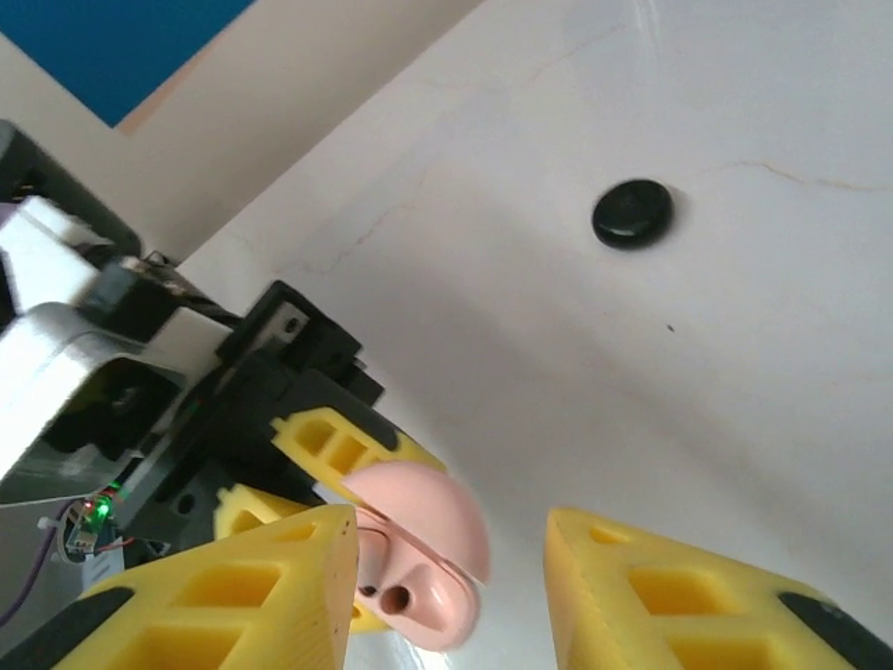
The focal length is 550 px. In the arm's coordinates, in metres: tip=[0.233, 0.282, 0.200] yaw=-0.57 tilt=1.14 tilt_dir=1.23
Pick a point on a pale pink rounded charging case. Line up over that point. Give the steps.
Pale pink rounded charging case: at (420, 522)
Spot straight below the gripper: (642, 645)
Gap right in the picture ~ -0.023 m
Gap up in the picture ~ 0.013 m
Picture right, in the arm's axes = (cos(yaw), sin(yaw)) = (cos(-0.57), sin(-0.57)) = (0.842, -0.540)
Picture up, in the arm's axes = (-sin(yaw), cos(yaw)) = (0.540, 0.842)
Move = gap right * picture right + gap up * picture up = -0.023 * (0.842, -0.540) + 0.013 * (0.540, 0.842) = (-0.012, 0.023) m
Goal = tip + move = (0.233, 0.282) + (-0.012, 0.023) = (0.221, 0.305) m
Distance to move = sqrt((-0.012)**2 + 0.023**2) = 0.026 m
Lined up before the move (within 0.02 m)? 0.026 >= 0.02, so no
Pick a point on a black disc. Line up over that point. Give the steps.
Black disc: at (634, 212)
Spot straight below the gripper: (642, 645)
Gap right in the picture ~ 0.043 m
Gap up in the picture ~ 0.224 m
Picture right, in the arm's axes = (cos(yaw), sin(yaw)) = (cos(-0.57), sin(-0.57)) = (0.842, -0.540)
Picture up, in the arm's axes = (-sin(yaw), cos(yaw)) = (0.540, 0.842)
Move = gap right * picture right + gap up * picture up = 0.043 * (0.842, -0.540) + 0.224 * (0.540, 0.842) = (0.157, 0.165) m
Goal = tip + move = (0.233, 0.282) + (0.157, 0.165) = (0.390, 0.447) m
Distance to move = sqrt(0.157**2 + 0.165**2) = 0.228 m
Lined up before the move (within 0.02 m)? 0.228 >= 0.02, so no
